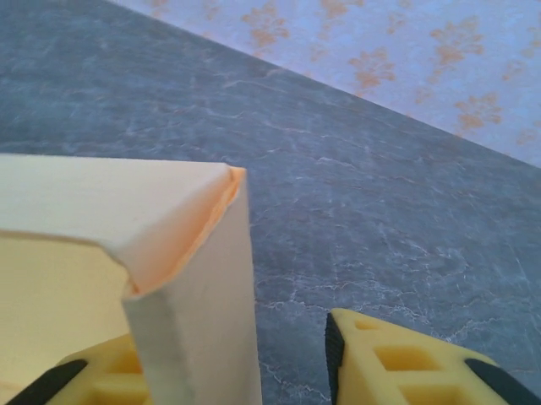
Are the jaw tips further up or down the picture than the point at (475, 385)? In the picture, the jaw tips appear further up.
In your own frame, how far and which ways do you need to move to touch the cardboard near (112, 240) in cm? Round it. Travel 2 centimetres to the left, 5 centimetres up and 3 centimetres back.
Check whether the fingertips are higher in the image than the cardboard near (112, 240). No.
